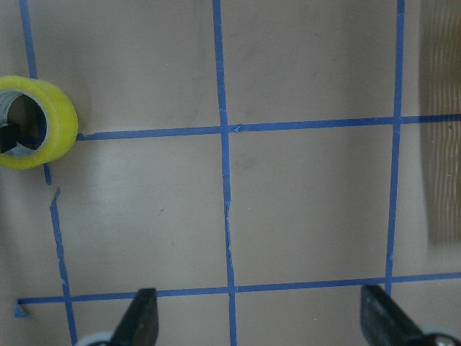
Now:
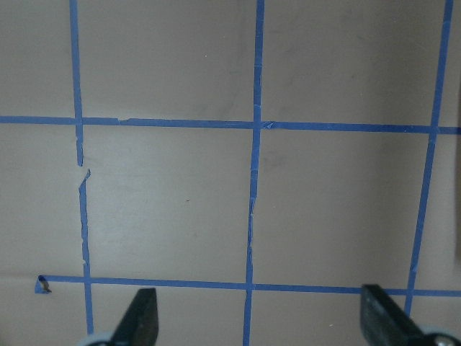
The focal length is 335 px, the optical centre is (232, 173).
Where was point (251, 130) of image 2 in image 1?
[219, 135]
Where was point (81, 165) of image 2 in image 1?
[49, 184]
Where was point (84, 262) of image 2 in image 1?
[63, 281]
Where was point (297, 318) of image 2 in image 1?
[282, 315]
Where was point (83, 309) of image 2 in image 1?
[67, 328]
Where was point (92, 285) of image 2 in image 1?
[73, 303]
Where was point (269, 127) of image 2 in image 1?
[236, 131]
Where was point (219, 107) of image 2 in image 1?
[185, 114]
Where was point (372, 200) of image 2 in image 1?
[344, 194]
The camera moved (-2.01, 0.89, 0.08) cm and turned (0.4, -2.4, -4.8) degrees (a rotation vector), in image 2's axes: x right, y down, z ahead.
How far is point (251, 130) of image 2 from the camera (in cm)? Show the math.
Match in image 1: (219, 135)
Lens distortion: small
Corrected for the turn = (219, 135) rotated by (-0.4, 2.4, 4.8) degrees = (236, 137)
Shift in x = 236 - 251 = -15 px
Pixels from centre = 236 - 232 = 4 px
Depth = (focal length * move right - pixels from centre * move ahead) / shift = (335 * (-2.01) - 4 * 0.08) / (-15) = (-673.35 - 0.32) / (-15) = -673.67 / (-15) = 44.9 cm
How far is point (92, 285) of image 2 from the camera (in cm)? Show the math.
Match in image 1: (73, 303)
Lens distortion: small
Corrected for the turn = (73, 303) rotated by (-0.4, 2.4, 4.8) degrees = (79, 290)
Shift in x = 79 - 92 = -13 px
Pixels from centre = 79 - 232 = -153 px
Depth = (focal length * move right - pixels from centre * move ahead) / shift = (335 * (-2.01) - (-153) * 0.08) / (-13) = (-673.35 - (-12.24)) / (-13) = -661.11 / (-13) = 50.9 cm
